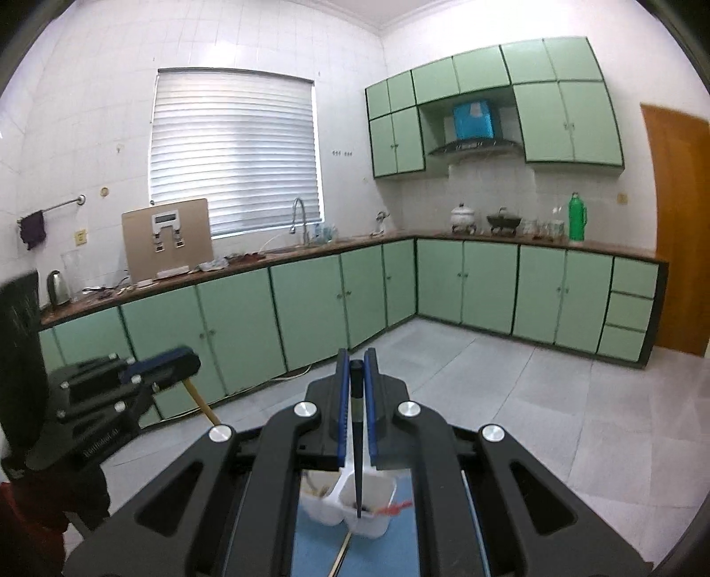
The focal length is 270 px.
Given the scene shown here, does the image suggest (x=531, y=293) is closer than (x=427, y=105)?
Yes

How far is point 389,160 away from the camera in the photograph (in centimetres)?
246.9

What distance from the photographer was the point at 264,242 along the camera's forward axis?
79.11 inches

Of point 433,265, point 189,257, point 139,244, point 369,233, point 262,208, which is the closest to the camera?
point 139,244

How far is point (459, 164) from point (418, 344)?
1782 mm

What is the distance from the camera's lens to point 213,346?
1343 mm

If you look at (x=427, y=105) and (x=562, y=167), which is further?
(x=427, y=105)

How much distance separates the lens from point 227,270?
52.94 inches

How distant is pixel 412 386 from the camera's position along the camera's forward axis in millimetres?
1538

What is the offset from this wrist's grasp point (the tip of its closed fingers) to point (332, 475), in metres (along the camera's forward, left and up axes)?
(0.227, 0.038, -0.253)

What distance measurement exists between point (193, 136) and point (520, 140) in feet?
8.766

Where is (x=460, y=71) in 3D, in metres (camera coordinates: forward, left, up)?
(1.596, -0.872, 1.829)

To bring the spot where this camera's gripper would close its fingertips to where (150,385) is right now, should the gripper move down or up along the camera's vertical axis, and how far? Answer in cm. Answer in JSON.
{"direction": "down", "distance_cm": 1.9}

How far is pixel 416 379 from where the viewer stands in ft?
5.268

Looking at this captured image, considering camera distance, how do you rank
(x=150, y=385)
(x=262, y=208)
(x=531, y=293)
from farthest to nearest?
1. (x=262, y=208)
2. (x=531, y=293)
3. (x=150, y=385)

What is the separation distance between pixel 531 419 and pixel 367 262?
1.518 m

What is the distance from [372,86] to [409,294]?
7.320 ft

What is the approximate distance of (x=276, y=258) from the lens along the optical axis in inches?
60.47

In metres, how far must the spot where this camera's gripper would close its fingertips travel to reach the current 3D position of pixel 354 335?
1.907

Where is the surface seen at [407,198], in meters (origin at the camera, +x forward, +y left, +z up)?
(2.956, -0.591, 1.054)

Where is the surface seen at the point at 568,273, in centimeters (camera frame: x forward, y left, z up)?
(143.4, -144.0, 11.7)

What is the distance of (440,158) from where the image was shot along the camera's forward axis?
2.221 metres

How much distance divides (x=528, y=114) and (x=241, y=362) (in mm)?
2570

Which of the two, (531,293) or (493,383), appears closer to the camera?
(493,383)

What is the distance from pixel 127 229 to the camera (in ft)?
3.577

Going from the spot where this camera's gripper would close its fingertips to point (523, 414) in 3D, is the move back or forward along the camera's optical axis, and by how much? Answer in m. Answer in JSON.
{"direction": "forward", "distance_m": 0.989}

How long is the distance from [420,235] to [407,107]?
1.252 m
